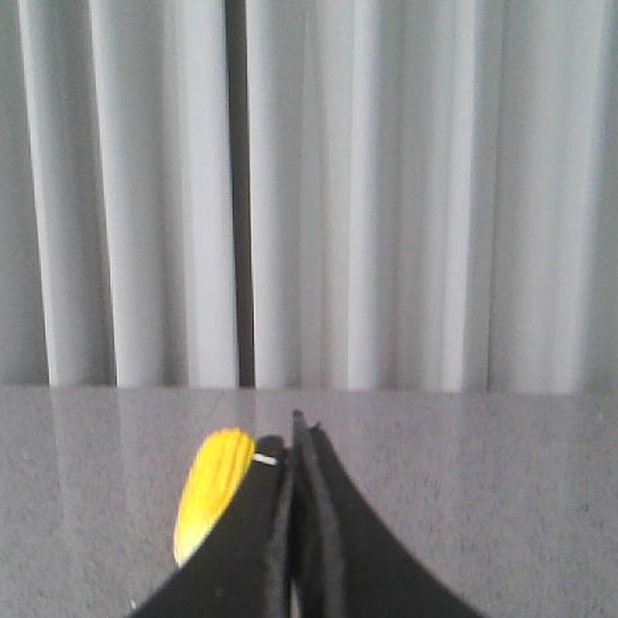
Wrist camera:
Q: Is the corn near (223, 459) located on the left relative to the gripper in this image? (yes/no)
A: yes
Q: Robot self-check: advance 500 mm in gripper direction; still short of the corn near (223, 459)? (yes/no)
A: no
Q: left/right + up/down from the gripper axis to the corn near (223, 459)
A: left: 51 mm and down: 216 mm
